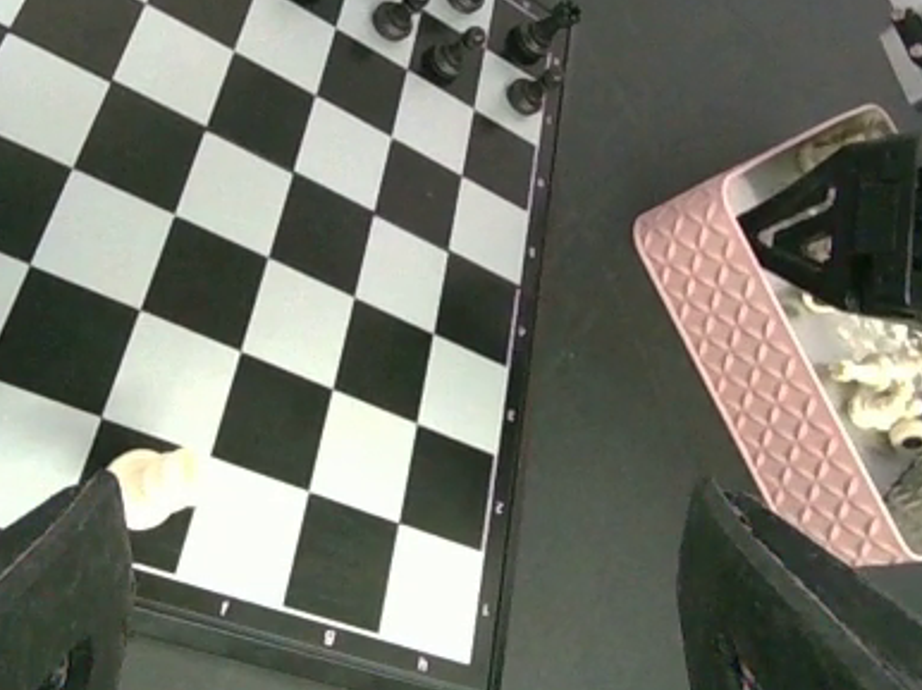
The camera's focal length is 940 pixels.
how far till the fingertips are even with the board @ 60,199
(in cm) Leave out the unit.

16.1

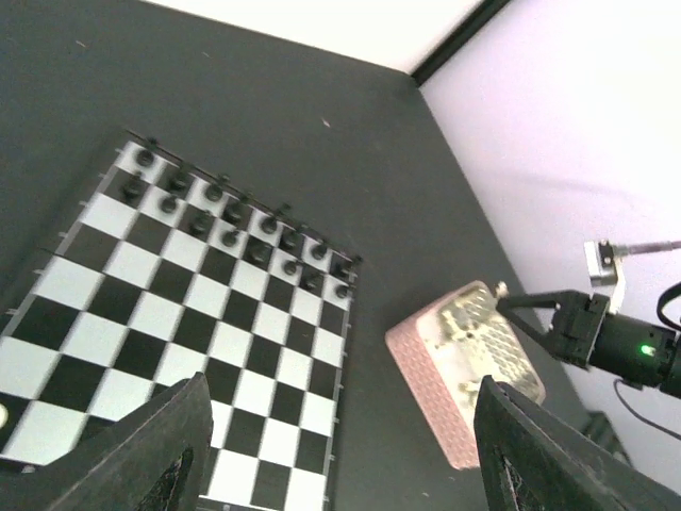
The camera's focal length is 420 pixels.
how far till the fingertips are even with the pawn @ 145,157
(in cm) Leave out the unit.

29.4

